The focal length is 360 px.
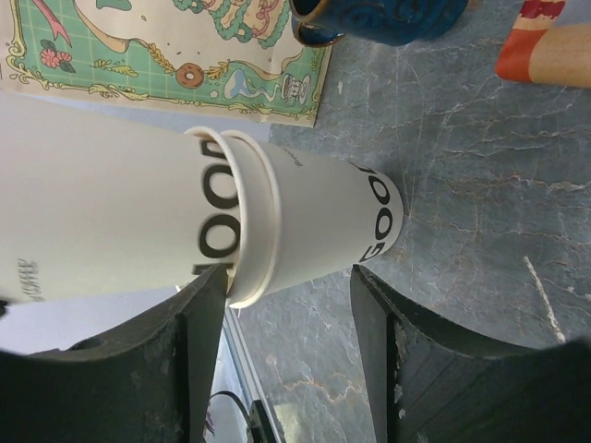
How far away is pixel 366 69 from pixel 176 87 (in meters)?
0.14

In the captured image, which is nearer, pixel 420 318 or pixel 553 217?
pixel 420 318

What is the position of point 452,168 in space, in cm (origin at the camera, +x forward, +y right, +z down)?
(19.4, 8.6, -2.9)

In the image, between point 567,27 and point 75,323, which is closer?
point 567,27

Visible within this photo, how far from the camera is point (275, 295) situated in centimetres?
42.8

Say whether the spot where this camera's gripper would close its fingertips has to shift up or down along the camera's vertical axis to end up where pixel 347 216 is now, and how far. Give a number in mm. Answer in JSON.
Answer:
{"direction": "up", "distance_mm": 24}

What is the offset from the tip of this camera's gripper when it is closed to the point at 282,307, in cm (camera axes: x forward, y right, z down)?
(26.0, -1.1, 7.6)

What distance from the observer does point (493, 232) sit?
172mm

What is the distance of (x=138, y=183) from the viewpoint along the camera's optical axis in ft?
0.42

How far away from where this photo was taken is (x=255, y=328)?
0.49m

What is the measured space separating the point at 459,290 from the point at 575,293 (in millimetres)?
56

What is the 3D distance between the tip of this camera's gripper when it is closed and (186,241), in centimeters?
4.3

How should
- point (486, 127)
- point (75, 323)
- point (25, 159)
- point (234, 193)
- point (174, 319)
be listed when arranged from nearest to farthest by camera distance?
point (174, 319) < point (25, 159) < point (234, 193) < point (486, 127) < point (75, 323)

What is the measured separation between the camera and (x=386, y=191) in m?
0.21

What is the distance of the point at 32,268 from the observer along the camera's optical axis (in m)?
0.12

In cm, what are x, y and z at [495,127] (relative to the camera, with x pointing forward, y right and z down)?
(17.2, 9.7, -4.5)

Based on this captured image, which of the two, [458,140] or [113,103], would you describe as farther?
[113,103]

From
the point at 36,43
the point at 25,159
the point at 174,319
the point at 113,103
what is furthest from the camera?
the point at 113,103

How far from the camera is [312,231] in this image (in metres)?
0.16

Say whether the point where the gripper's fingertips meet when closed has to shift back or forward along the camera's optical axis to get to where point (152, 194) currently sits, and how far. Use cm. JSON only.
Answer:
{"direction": "back", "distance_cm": 2.0}

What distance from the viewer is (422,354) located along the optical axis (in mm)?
70

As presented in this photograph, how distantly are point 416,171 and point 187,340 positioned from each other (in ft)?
0.57

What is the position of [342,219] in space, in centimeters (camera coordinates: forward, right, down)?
(17.6, 2.3, -0.2)

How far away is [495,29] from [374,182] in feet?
0.31

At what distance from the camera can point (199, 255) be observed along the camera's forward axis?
0.465ft

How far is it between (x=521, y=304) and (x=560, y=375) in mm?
142

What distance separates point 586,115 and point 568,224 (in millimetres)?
42
